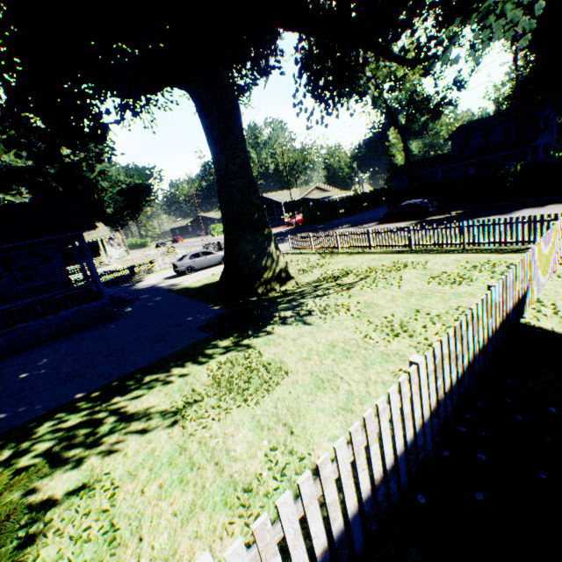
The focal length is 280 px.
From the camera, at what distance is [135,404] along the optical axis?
21.2ft

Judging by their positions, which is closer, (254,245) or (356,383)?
(356,383)

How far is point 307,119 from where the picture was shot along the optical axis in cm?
1464

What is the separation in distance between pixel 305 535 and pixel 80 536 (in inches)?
118

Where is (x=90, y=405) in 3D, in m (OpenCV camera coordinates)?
(-4.65, 3.03, 6.84)

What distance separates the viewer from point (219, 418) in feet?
17.5

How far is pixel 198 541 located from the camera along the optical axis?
134 inches

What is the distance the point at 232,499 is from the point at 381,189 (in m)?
58.5

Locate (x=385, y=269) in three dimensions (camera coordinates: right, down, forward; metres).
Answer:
(4.72, -0.54, 12.73)

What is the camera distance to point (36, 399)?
25.1 ft

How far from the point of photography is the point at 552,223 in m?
8.44

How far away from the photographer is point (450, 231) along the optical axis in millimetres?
13516

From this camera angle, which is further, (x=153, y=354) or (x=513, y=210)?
(x=513, y=210)

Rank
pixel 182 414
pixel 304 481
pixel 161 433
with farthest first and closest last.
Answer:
pixel 182 414 > pixel 161 433 > pixel 304 481

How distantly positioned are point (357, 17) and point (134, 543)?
16740 mm

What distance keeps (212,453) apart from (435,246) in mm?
13930

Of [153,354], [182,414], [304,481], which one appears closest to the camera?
[304,481]

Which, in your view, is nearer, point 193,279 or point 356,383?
point 356,383

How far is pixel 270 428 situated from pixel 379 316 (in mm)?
4778

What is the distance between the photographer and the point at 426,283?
10.0 metres

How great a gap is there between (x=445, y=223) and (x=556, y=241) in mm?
5356

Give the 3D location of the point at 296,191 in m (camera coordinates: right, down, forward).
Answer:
(3.25, -18.83, 59.38)

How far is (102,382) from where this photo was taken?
7.85 metres
